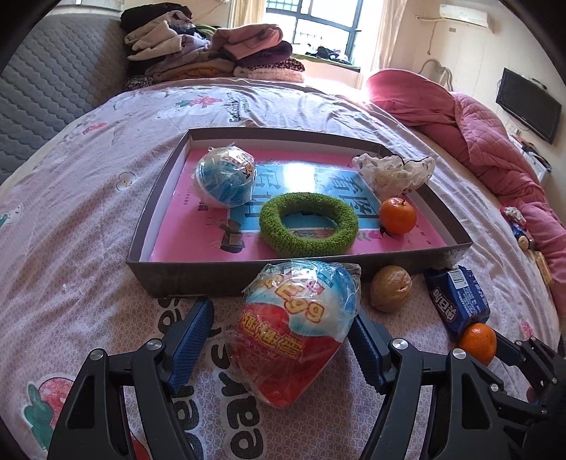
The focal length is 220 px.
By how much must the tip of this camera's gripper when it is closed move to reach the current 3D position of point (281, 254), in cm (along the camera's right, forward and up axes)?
(0.2, 1.8, 2.7)

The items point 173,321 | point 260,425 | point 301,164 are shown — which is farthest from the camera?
point 301,164

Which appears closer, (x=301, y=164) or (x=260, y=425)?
(x=260, y=425)

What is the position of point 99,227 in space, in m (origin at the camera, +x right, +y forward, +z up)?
(-0.166, 0.150, 0.014)

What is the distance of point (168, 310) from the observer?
0.121 m

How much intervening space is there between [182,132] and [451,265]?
0.399 metres

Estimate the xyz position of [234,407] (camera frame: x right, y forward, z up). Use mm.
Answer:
(-23, 86, -84)

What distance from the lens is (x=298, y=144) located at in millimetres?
288

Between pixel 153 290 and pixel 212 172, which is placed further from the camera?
pixel 212 172

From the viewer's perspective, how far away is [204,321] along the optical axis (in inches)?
4.06

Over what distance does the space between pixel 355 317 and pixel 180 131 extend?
35.5 cm

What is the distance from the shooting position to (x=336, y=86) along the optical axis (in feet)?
3.032

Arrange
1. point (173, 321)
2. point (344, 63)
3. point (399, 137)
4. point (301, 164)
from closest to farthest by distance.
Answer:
point (173, 321) → point (301, 164) → point (399, 137) → point (344, 63)

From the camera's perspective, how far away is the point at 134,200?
18.1 cm

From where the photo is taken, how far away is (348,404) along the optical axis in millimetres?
90

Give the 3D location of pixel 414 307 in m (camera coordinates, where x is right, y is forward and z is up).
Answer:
(0.104, 0.140, -0.050)

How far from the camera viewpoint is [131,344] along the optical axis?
98 mm

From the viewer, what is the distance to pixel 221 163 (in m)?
0.150

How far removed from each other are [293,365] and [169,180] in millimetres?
190

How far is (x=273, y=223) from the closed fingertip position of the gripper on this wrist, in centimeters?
5.2

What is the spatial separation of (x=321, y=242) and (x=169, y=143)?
0.259 metres

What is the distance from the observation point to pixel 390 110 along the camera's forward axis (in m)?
0.637

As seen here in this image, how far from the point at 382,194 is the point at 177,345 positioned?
0.799ft

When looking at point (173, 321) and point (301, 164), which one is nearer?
point (173, 321)

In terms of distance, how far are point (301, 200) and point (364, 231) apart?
0.066 metres

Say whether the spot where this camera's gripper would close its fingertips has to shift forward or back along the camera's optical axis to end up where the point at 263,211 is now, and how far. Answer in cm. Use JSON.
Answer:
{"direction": "forward", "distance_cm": 2.8}

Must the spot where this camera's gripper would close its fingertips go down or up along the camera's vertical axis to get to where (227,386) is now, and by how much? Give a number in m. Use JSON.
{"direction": "down", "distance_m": 0.040}
